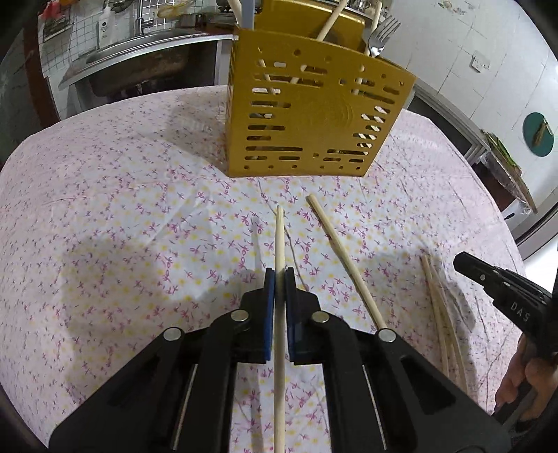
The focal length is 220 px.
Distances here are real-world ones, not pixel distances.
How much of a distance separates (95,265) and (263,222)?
0.465 ft

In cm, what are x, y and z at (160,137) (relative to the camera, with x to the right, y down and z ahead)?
(-12.9, -9.3, 19.7)

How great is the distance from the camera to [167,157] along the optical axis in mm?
184

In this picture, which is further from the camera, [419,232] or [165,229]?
[419,232]

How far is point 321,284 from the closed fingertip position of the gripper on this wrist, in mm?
38

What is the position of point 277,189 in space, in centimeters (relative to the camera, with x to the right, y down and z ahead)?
(-0.1, -2.9, 19.0)

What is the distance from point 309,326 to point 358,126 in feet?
0.545

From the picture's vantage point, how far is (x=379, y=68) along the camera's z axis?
119 millimetres

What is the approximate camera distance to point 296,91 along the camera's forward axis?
13.1 centimetres

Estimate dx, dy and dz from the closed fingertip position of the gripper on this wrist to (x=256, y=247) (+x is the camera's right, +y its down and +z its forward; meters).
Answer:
(-0.016, -0.016, 0.026)

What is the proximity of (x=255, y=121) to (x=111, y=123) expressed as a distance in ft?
0.743

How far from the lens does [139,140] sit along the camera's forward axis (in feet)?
0.620

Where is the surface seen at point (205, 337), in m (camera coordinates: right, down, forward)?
(-0.027, 0.042, 0.068)

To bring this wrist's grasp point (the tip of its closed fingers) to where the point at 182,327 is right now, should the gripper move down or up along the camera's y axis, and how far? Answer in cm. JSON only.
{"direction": "down", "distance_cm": 3.3}

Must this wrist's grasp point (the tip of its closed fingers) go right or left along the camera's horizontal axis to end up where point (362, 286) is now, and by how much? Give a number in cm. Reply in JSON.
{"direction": "right", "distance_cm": 6.4}

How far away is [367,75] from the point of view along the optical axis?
0.410 feet

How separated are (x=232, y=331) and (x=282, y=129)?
0.478 feet

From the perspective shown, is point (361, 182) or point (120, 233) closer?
point (120, 233)

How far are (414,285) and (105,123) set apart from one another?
0.418 meters

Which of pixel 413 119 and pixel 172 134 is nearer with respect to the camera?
pixel 172 134

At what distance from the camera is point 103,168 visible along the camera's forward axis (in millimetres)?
162

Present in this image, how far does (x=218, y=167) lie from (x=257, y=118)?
0.065 m

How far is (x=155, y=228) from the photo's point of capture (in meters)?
0.147

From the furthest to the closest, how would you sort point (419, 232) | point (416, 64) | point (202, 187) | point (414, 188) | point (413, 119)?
point (416, 64) > point (413, 119) > point (414, 188) > point (419, 232) > point (202, 187)

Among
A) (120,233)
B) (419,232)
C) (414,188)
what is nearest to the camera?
(120,233)

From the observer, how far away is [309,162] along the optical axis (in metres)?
0.196

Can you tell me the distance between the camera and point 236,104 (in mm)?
131
